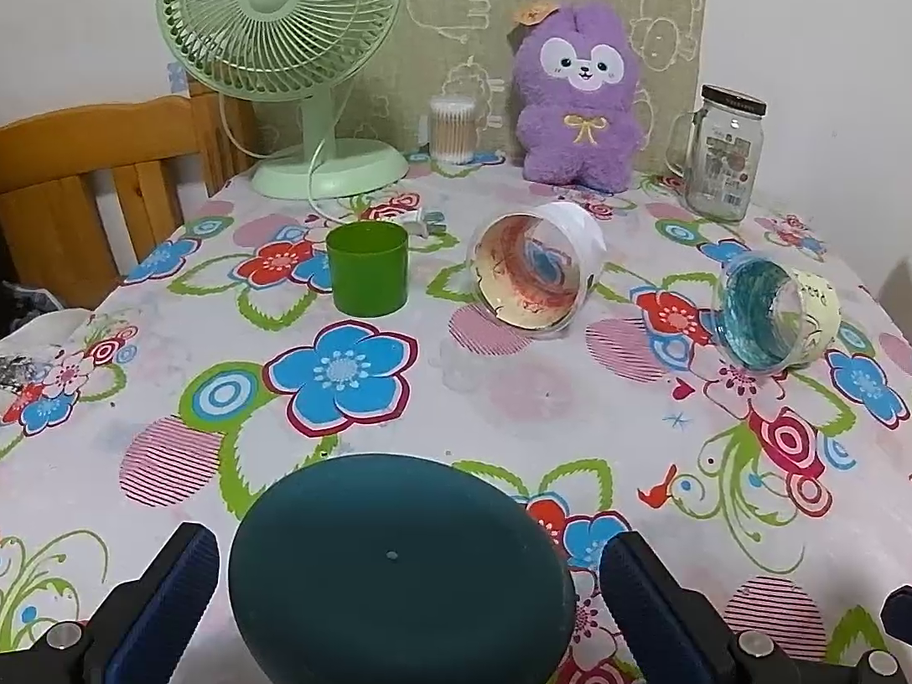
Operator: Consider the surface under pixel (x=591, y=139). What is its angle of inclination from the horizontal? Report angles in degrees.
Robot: 75°
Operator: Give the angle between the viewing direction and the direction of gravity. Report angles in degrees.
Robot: 53°
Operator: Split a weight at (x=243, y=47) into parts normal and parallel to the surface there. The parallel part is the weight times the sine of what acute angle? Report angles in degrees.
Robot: 78°
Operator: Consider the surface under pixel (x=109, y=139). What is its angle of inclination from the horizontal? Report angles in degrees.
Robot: 88°
